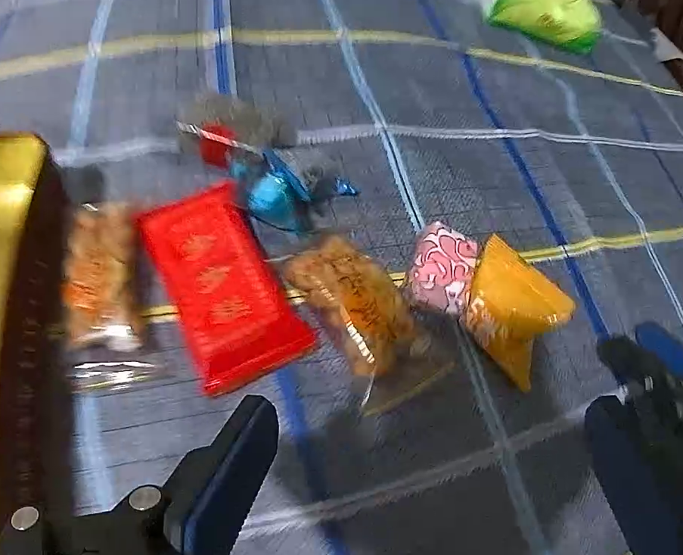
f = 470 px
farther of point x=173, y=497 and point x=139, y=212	point x=139, y=212
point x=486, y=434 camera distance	0.23m
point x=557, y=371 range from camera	0.26m
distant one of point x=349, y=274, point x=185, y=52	point x=185, y=52
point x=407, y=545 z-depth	0.20m
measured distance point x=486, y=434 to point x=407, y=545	0.07m
